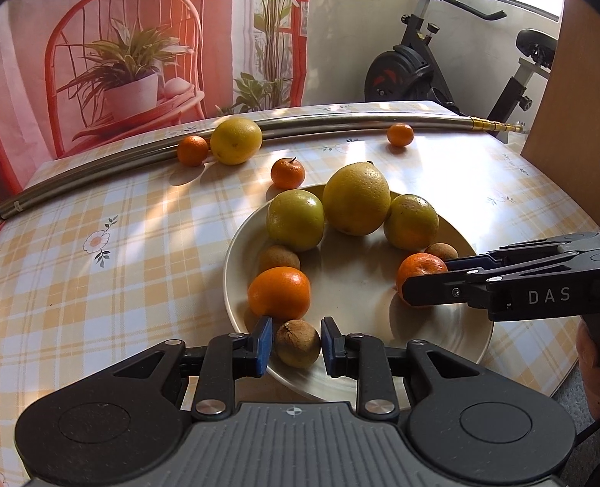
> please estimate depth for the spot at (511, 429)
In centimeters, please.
4cm.
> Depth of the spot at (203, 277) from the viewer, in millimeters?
210mm.
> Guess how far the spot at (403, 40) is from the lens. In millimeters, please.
1024mm.
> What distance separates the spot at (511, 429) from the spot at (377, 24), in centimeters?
174cm.
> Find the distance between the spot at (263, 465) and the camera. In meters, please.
0.04m.
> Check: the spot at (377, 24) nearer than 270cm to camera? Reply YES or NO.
YES.
